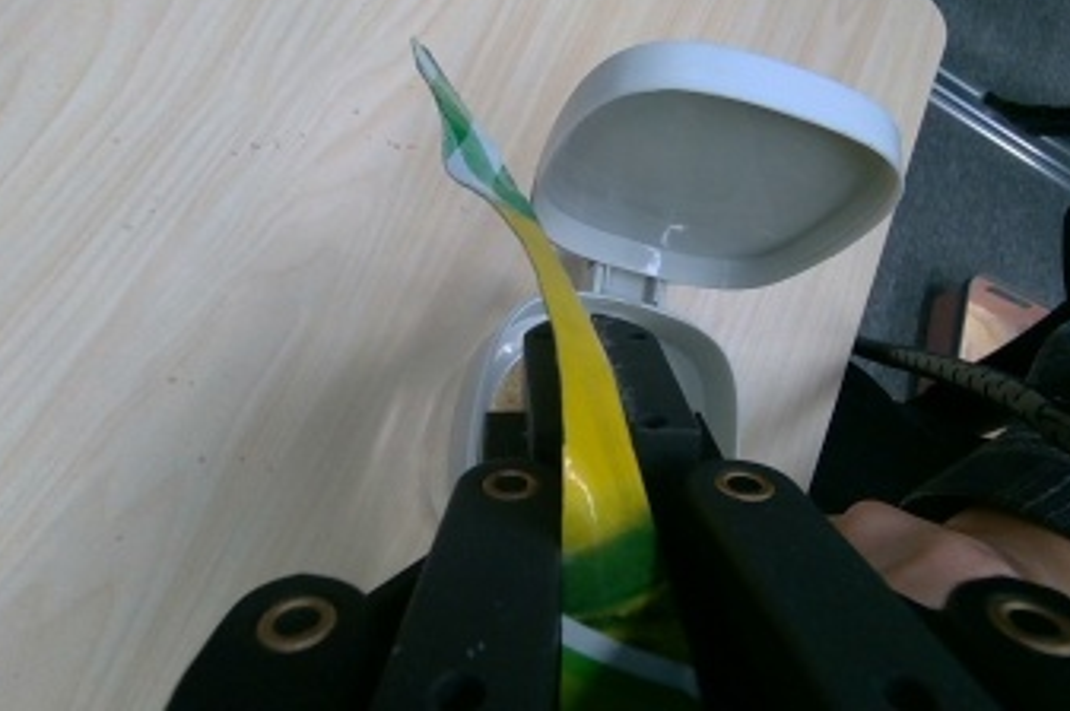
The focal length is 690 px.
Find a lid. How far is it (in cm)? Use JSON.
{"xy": [719, 166], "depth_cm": 15.4}
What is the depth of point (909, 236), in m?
1.159
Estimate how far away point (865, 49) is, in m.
0.379
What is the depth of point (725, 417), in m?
0.195
